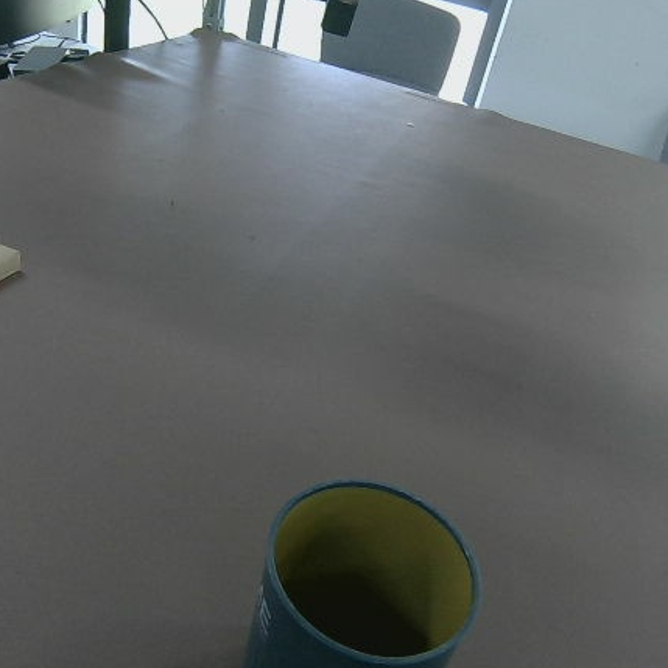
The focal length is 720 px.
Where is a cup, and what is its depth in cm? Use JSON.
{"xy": [368, 601], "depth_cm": 32.6}
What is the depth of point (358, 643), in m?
0.333
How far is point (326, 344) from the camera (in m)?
0.570
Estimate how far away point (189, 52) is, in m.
1.277
